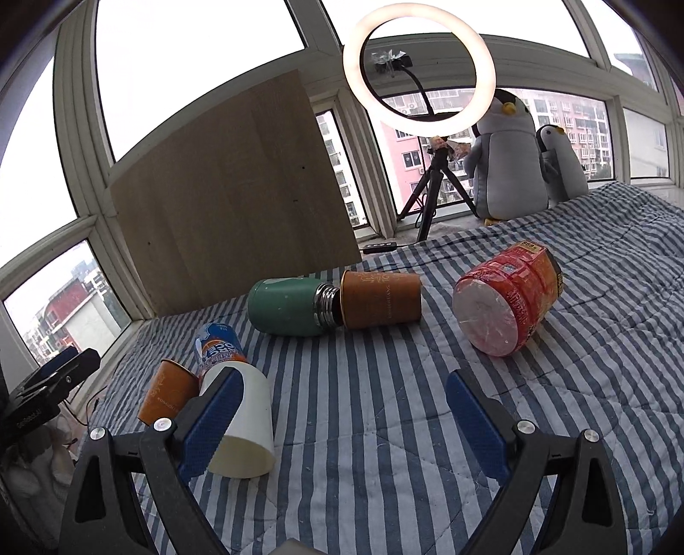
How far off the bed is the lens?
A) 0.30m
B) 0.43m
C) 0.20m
C
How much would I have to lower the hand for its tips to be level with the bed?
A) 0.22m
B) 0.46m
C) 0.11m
C
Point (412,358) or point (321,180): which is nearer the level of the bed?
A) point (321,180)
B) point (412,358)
B
